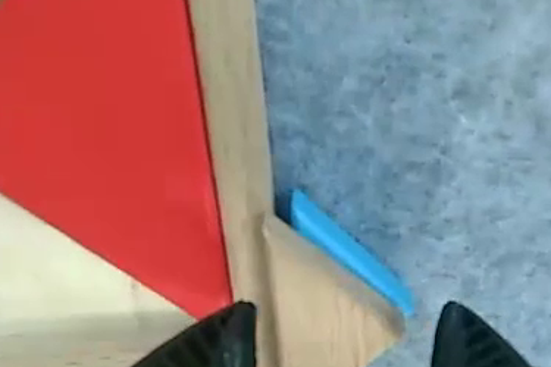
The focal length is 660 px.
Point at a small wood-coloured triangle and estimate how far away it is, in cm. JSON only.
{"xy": [319, 314], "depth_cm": 12.7}
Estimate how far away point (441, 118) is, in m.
0.121
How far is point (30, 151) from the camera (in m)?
0.115
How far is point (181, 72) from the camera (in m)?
0.108
